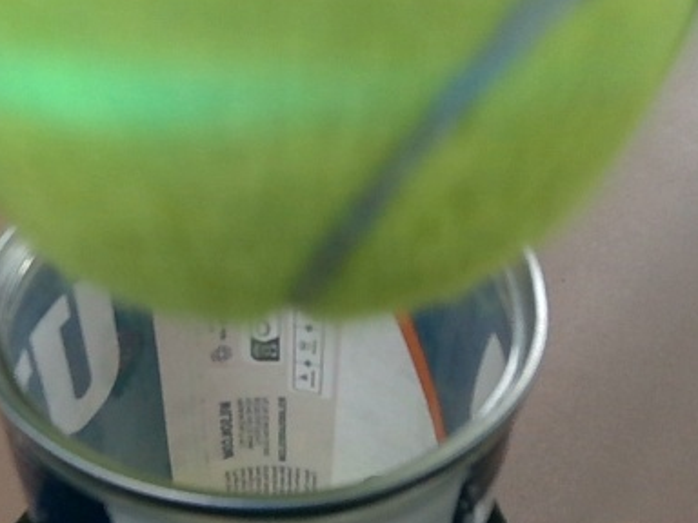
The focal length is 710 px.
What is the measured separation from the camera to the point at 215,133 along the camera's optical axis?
6.8 cm

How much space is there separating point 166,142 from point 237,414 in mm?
120

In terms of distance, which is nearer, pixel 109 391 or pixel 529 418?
pixel 109 391

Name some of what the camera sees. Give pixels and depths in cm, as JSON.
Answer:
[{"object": "held ball", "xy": [313, 46], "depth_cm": 6.5}]

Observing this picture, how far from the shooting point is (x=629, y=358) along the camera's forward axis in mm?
399

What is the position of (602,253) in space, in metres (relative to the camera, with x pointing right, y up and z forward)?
(0.167, 0.006, 0.471)

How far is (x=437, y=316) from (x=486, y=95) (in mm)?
78

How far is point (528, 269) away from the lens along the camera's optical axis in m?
0.121

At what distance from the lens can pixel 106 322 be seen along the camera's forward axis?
0.144 meters

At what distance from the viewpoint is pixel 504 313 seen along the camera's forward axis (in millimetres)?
126

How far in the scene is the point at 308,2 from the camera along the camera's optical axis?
0.063m

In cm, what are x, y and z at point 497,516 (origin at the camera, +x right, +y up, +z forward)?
(2.8, -4.8, 13.3)

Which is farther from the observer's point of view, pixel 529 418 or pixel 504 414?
pixel 529 418

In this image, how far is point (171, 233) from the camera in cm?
7.5

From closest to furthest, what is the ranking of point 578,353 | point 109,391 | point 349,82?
point 349,82 → point 109,391 → point 578,353

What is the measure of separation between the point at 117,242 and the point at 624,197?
511 mm

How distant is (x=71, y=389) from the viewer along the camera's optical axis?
0.141 meters
